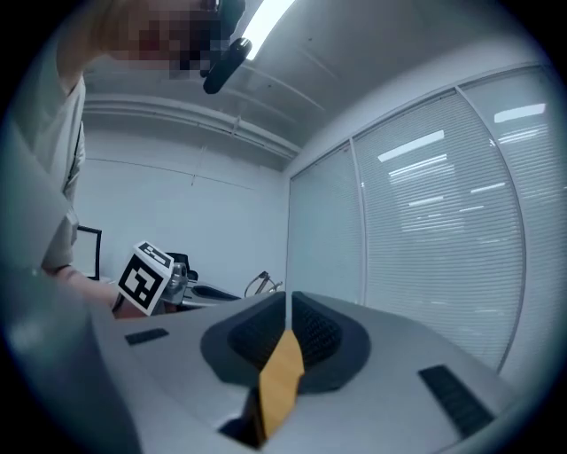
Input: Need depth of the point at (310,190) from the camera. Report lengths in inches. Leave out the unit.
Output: 63.0
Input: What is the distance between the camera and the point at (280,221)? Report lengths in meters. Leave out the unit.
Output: 2.076
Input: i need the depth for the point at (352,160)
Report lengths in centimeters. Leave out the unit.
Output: 113.0
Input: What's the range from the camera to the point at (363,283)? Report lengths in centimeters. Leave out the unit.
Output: 89.0
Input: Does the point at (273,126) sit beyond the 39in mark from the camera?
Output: Yes.
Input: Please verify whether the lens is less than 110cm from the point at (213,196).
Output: No.
